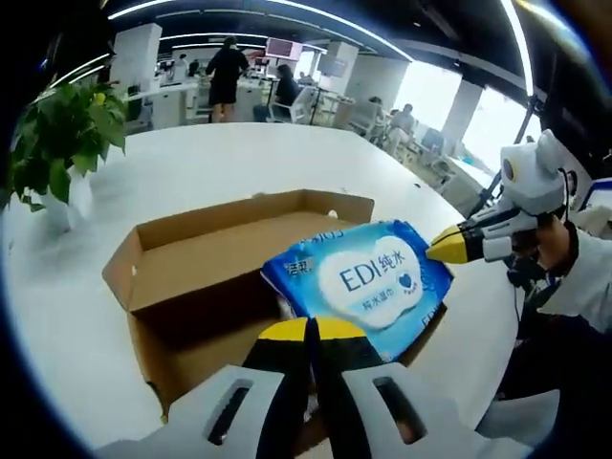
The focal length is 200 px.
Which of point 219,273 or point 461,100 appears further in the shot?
point 461,100

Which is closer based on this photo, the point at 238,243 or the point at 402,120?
the point at 238,243

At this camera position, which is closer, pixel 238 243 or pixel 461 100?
pixel 238 243

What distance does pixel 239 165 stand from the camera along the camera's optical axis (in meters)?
0.475

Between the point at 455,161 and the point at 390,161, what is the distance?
1.779 meters

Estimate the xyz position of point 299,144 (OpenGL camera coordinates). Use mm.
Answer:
(-49, 300, -682)

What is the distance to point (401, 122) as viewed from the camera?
3158mm

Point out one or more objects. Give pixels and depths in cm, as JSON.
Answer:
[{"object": "worktop", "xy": [239, 163], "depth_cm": 48.7}, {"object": "pack", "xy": [368, 277], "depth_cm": 15.5}]

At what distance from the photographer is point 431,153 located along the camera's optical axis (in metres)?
3.350

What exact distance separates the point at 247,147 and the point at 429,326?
24.82 inches

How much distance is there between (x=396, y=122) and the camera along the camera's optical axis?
125.15 inches

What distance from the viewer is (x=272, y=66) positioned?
2.289 meters

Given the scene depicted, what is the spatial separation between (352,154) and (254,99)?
7.693 ft

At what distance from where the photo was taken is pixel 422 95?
3681 mm

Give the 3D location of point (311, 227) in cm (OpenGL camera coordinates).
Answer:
(-0.3, 0.2, -27.8)

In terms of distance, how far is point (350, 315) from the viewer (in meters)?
0.129

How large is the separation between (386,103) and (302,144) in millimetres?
5304

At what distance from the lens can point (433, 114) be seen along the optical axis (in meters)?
3.648
